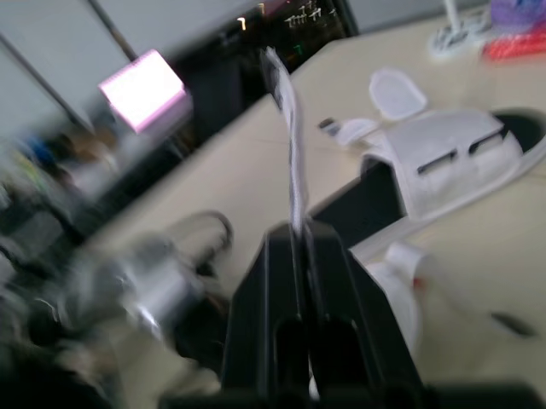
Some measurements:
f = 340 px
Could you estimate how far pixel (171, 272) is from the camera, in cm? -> 23.0
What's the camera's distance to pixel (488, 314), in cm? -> 21.3
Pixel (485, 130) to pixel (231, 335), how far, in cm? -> 28.4
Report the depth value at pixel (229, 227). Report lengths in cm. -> 46.0
